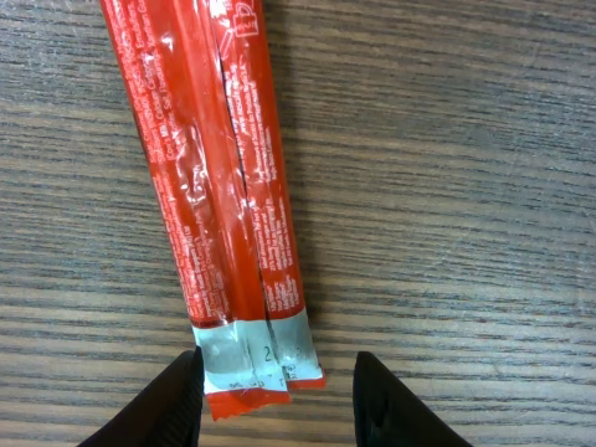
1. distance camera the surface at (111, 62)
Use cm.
8.1 cm
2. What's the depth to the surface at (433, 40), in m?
0.083 m
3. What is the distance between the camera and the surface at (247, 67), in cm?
7.5 cm
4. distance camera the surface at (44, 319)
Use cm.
10.5 cm
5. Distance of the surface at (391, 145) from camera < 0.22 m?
yes
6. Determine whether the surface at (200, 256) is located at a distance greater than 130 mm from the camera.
no
